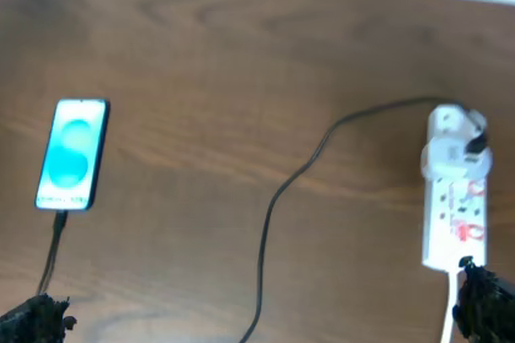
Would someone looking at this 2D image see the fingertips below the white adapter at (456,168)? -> Yes.
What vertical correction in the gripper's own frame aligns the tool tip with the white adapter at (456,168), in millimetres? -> Go 112 mm down.
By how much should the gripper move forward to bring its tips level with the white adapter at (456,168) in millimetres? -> 338 mm along the approach axis.
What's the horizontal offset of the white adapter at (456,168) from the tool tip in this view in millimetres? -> 237 mm right, roughly.
